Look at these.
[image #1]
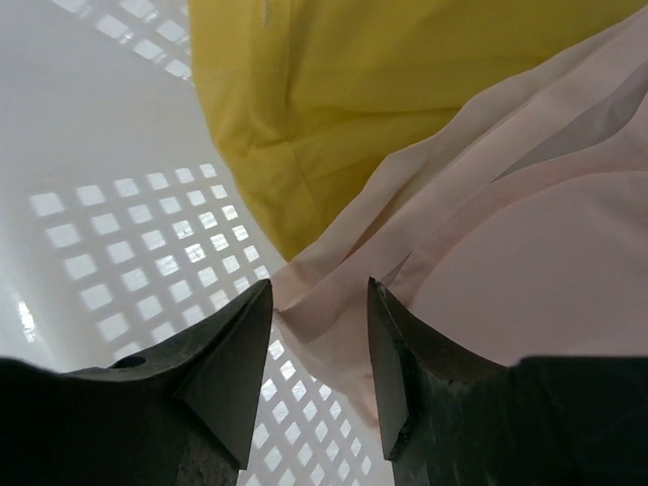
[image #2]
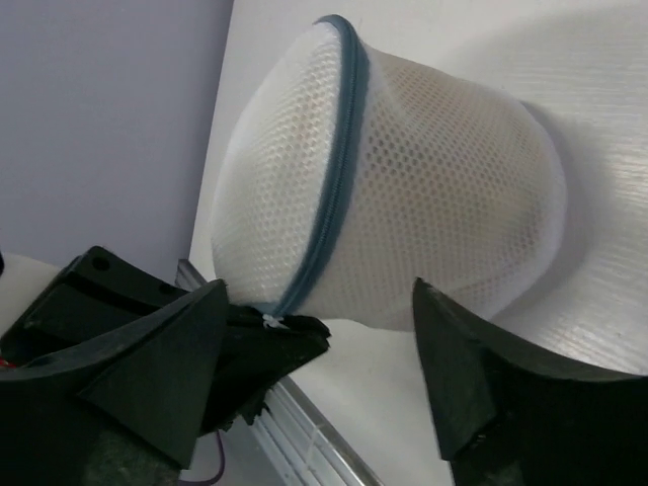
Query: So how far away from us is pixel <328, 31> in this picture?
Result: 6.5 inches
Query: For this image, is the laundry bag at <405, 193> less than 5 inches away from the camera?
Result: Nope
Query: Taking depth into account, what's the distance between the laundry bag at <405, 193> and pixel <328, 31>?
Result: 2.9 inches
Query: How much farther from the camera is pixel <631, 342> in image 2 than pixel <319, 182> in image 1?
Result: 2.0 inches
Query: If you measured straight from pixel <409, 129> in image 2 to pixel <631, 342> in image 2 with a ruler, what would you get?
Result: 6.3 inches
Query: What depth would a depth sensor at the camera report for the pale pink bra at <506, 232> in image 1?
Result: 5.6 inches
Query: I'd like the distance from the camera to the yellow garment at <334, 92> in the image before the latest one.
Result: 5.3 inches
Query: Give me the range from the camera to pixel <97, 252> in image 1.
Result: 5.1 inches
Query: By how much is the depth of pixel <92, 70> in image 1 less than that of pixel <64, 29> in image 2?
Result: 18.1 inches
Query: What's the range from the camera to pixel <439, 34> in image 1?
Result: 4.8 inches
